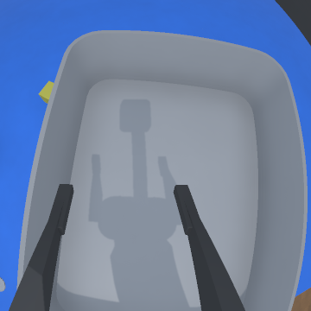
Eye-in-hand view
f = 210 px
1. checking depth order, the spot at <134, 64> or the spot at <206, 88> nearer the camera? Tell me briefly.
The closer one is the spot at <134, 64>.
2. Tell me the distance from the viewpoint to the spot at <198, 127>. A rough figure will do. Tell me briefly.
Depth: 25 centimetres.
3. Please tell me the depth of the bin at <153, 142> as seen from the camera. A rough figure will do. Tell me briefly.
That's 24 centimetres.
4. I want the one farther from the camera, the spot at <204, 84> or the spot at <183, 46>. Tell me briefly.
Farther: the spot at <204, 84>
